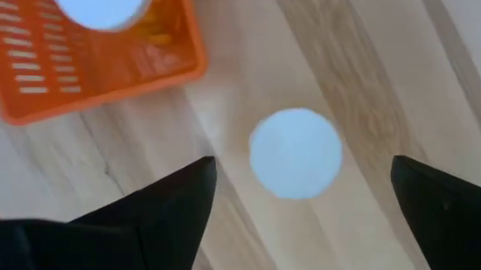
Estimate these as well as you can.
To put the orange basket at <73, 68> dead centre, is aiming the camera a bit more to the right the correct fix? -> No.
To retreat from the orange basket at <73, 68>, should a gripper at the image's centre head left or right in the picture? -> Right.
